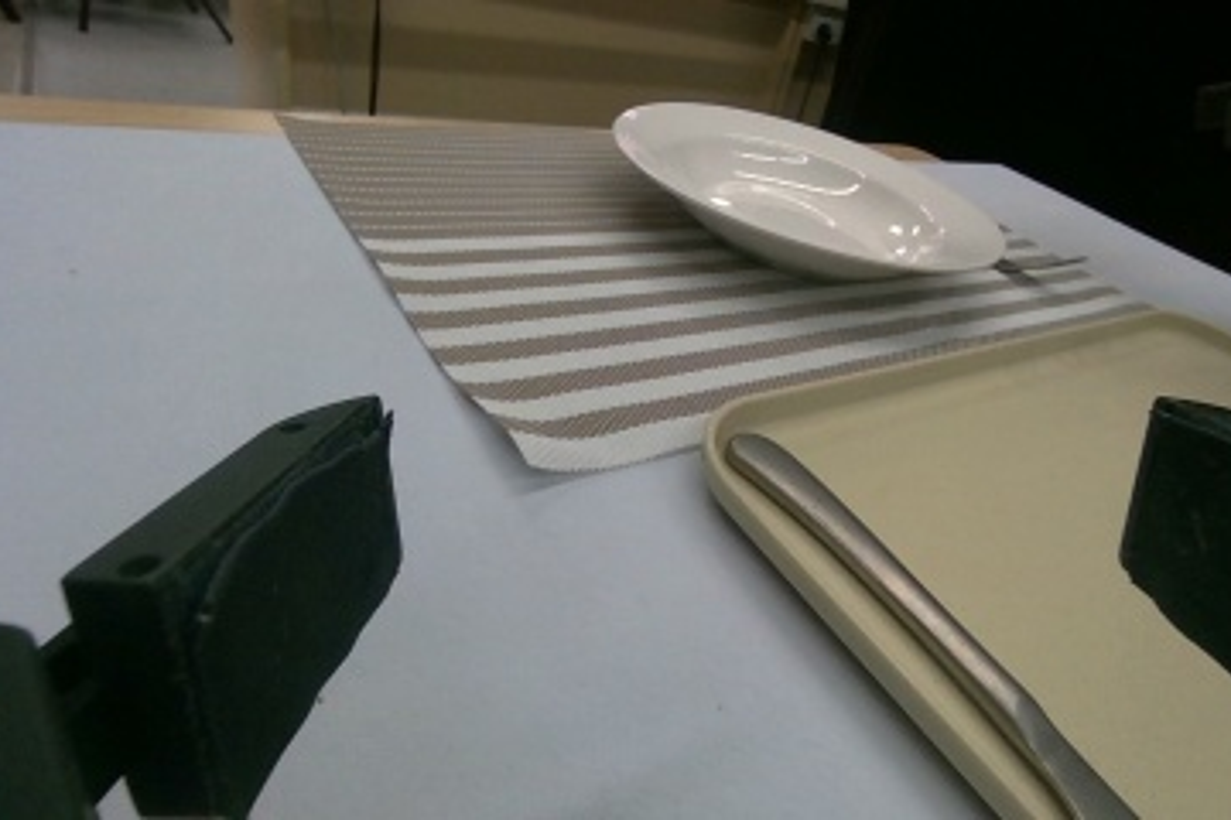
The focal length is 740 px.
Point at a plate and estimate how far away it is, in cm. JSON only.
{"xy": [812, 189], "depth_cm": 45.8}
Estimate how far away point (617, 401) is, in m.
0.246
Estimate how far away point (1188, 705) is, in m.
0.196
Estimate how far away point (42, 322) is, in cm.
20.9
